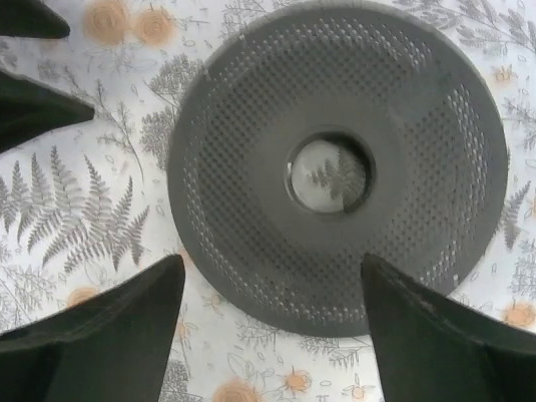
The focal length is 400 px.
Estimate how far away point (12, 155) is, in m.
0.33
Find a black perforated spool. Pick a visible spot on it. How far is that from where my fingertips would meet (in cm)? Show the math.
Where the fingertips would meet: pixel (272, 263), depth: about 14.9 cm
Black perforated spool: pixel (361, 72), depth: about 22.8 cm
Ahead = object depth - fingertip depth = 22.8 - 14.9 = 7.9 cm
Right of the fingertips: about 5.1 cm
Down from the fingertips: about -10.0 cm
Total distance = sqrt(ahead^2 + right^2 + down^2) = sqrt(7.9^2 + 5.1^2 + (-10.0)^2) = 13.7 cm
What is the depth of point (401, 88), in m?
0.23
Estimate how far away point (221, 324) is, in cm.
31.5
